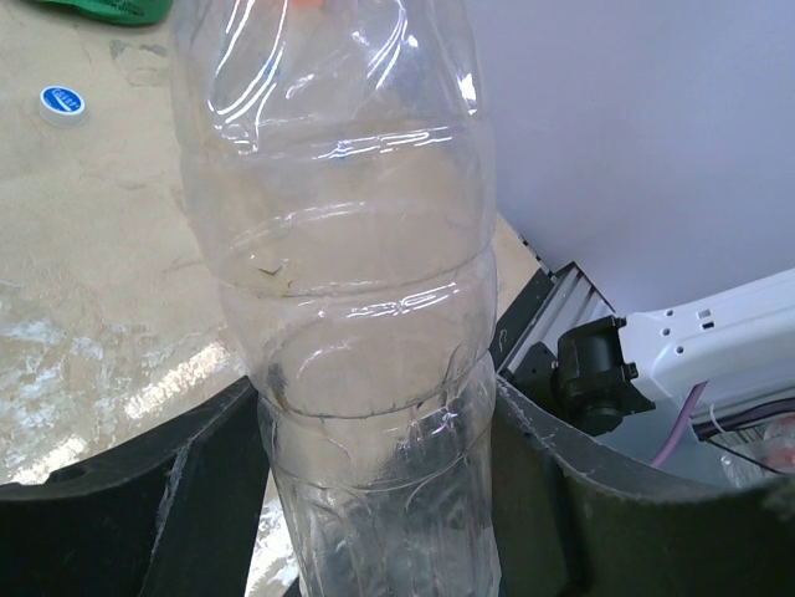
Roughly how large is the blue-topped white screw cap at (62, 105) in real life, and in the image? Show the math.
Real size ~ 3.2 cm
Endpoints: (62, 86), (62, 126)
Size in the image = 126 - 86 = 40 px
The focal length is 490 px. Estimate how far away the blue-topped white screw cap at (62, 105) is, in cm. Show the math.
Depth = focal length * real size / size in the image = 490 * 3.2 / 40 = 39.2 cm
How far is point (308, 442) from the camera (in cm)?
11.0
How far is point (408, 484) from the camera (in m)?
0.109
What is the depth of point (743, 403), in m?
0.657
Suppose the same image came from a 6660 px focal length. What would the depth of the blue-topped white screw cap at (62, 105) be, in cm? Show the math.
Depth = focal length * real size / size in the image = 6660 * 3.2 / 40 = 532.8 cm
